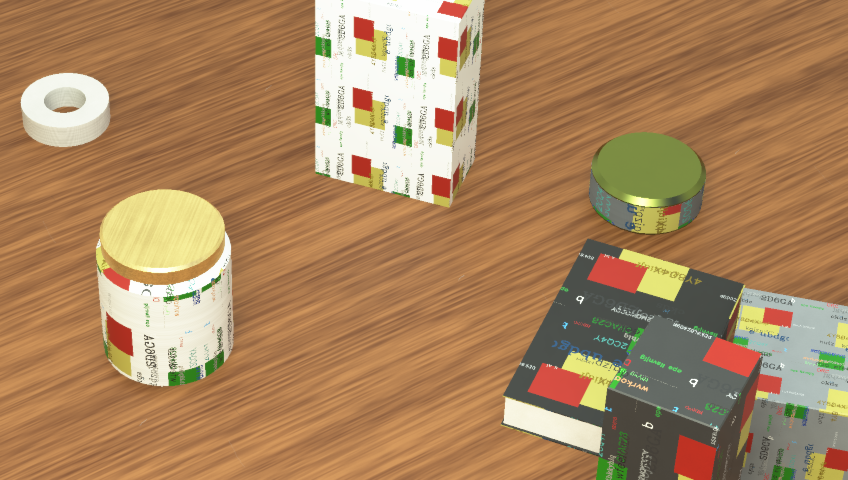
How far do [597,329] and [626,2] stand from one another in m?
0.425

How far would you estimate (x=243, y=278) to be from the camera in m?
1.631

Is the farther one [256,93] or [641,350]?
[256,93]

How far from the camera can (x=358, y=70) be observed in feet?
5.379

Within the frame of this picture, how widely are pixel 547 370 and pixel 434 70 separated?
0.776ft

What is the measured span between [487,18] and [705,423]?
70.1cm

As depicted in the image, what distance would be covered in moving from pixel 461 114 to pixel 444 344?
0.179 metres

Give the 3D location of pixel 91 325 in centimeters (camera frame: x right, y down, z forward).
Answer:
(-23.2, 6.0, 159.1)

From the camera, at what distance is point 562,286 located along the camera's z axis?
159.3cm

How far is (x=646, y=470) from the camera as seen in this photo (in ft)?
4.212

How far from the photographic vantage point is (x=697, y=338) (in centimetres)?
128.9

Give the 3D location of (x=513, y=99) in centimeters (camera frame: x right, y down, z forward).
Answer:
(7.1, -11.1, 179.5)

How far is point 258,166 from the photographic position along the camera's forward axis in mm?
1724

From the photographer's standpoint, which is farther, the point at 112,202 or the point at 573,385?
the point at 112,202

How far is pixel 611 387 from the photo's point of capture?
1258 millimetres

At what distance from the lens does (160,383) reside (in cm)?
153.9

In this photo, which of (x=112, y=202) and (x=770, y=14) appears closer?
(x=112, y=202)
